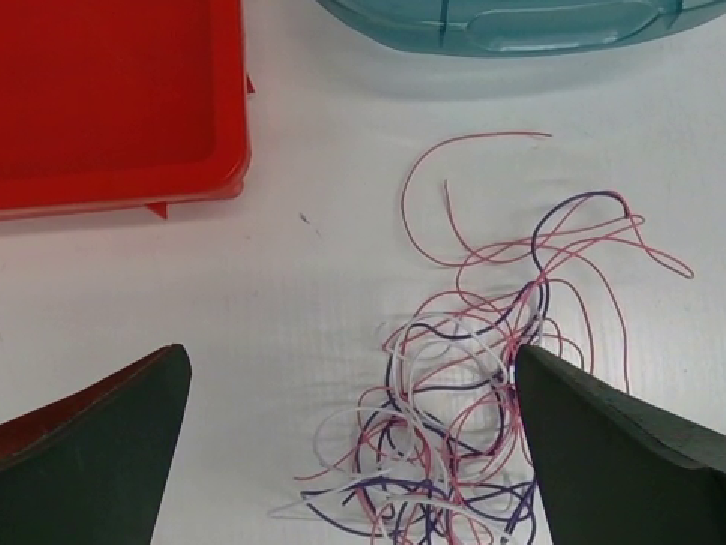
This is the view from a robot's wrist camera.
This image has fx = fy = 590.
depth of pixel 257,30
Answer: ~34.9 cm
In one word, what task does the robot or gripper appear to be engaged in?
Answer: Sorting
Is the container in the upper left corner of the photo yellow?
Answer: No, the container in the upper left corner is red.
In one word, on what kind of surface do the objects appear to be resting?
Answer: Table
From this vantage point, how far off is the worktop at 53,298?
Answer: ~32.8 cm
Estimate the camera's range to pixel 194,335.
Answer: ~32.3 cm
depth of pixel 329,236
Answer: ~33.0 cm
